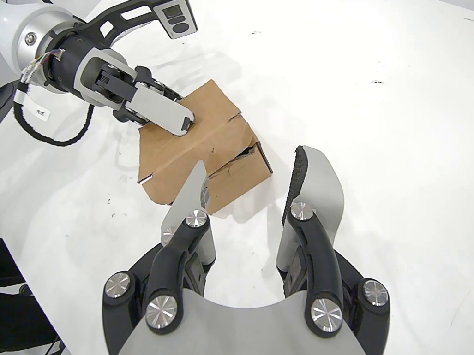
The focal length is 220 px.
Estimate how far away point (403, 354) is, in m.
0.16
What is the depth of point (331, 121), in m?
0.24
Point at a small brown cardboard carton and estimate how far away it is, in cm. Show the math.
Pixel: (220, 138)
Edge pixels: (145, 190), (247, 123)
Apparent size = sqrt((247 - 145)**2 + (190 - 123)**2) = 122 px
True size ~ 8.5 cm
Distance from the camera = focal length * true size / apparent size = 220 * 8.5 / 122 = 15.3 cm
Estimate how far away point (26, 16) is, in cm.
17.8
